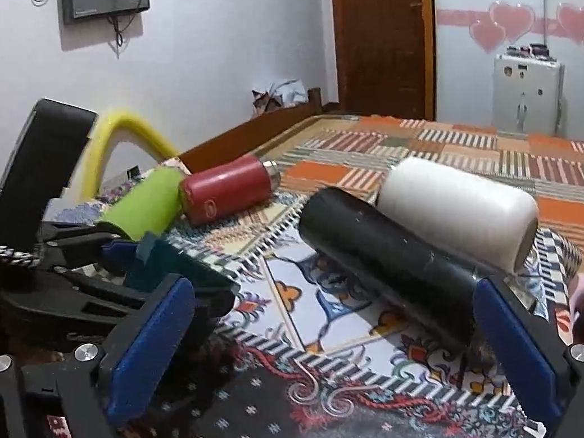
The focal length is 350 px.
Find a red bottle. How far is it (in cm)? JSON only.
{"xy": [227, 189], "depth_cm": 39.9}
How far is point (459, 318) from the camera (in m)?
0.189
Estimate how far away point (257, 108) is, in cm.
208.2
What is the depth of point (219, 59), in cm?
177.9
